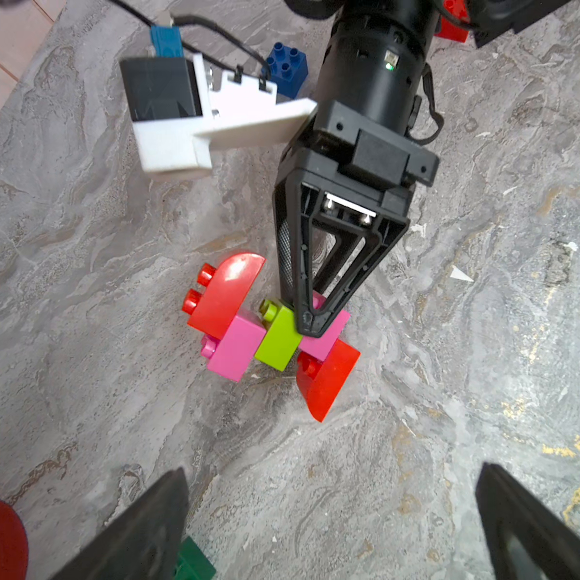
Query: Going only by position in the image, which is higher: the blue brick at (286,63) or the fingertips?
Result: In the image, the blue brick at (286,63) appears higher than the fingertips.
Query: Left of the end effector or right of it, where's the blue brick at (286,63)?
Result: Going by the photo, left.
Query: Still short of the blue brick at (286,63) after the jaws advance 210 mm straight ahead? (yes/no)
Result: Yes.
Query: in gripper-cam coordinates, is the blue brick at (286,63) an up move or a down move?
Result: Up, toward the blue brick at (286,63).
